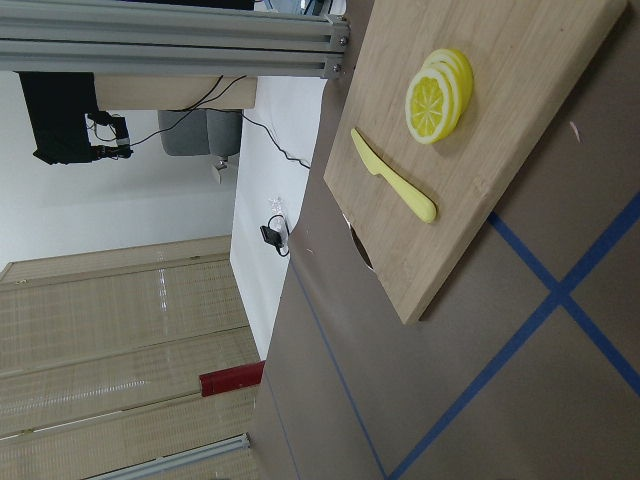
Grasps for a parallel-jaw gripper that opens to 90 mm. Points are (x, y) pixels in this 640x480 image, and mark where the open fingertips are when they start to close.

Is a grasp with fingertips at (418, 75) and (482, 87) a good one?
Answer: Yes

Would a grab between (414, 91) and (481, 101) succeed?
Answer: Yes

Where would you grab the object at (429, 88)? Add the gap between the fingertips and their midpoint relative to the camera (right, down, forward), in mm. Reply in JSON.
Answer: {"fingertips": [[440, 153], [448, 36]], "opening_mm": 90, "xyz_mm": [99, -114, 371]}

